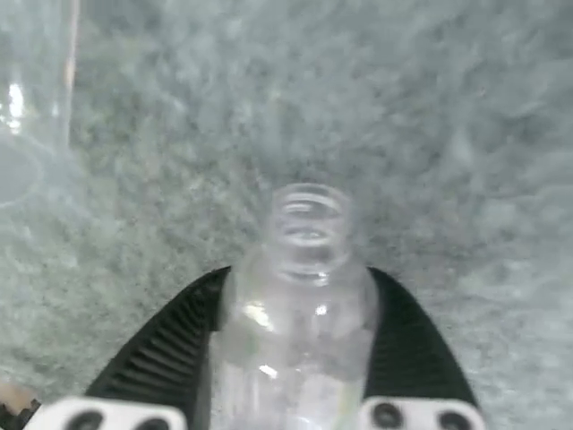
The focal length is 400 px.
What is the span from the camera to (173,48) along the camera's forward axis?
4.05 inches

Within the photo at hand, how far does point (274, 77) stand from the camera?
10.3 cm

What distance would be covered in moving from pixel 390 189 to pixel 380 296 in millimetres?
30

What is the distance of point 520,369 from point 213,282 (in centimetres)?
10.9

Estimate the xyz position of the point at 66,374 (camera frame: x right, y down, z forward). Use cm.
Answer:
(-9.5, 6.6, 17.0)

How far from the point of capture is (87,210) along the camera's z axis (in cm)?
13.0

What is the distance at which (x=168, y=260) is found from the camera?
0.443 ft

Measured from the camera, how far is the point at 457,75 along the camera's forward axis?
97mm

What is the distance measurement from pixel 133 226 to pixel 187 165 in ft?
0.098

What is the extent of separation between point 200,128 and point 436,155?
0.065 m

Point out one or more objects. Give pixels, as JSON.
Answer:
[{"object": "clear open-necked bottle", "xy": [304, 269]}]

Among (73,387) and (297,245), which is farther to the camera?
(73,387)

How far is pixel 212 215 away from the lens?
0.125 m

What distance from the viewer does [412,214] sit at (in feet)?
0.382

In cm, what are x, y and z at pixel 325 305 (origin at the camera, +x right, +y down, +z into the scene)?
(0.9, 2.6, 11.5)

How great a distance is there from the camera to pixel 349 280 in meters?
0.116

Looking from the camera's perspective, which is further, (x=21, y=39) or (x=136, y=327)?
(x=136, y=327)
